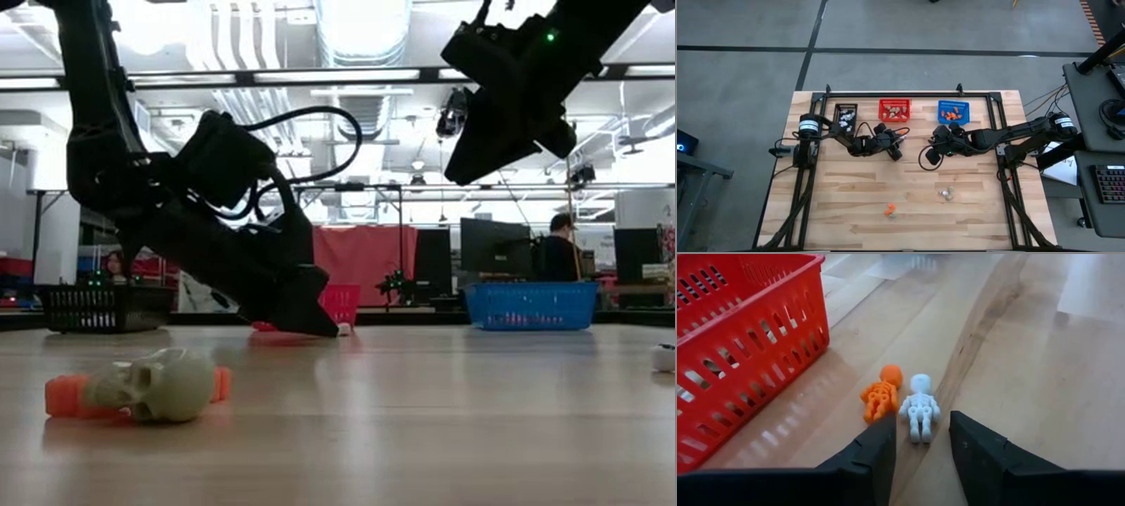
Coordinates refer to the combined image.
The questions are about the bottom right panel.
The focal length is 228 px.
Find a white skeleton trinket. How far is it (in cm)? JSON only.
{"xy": [920, 404], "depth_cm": 10.9}
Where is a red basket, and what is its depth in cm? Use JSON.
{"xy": [740, 344], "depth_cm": 10.6}
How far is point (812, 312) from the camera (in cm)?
13.1
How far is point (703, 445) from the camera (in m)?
0.110
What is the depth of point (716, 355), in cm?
9.5
